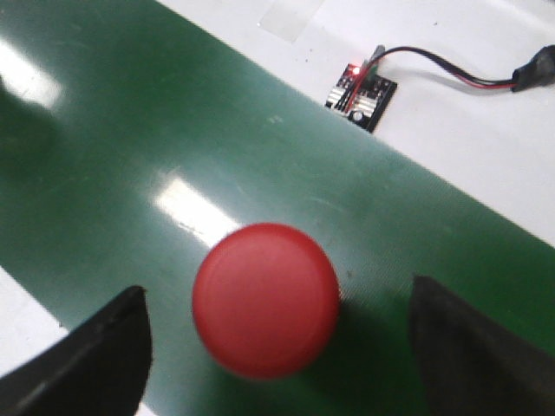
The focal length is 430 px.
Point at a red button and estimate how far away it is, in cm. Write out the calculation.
Position in the image: (266, 289)
Endpoints: (265, 224), (265, 378)
Span in pixels = 378 - 224 = 154 px
True span ~ 4.0 cm
Depth = focal length * true span / span in pixels = 430 * 4.0 / 154 = 11.2 cm
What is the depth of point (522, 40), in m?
0.274
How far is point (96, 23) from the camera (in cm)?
23.0
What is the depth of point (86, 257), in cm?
19.6
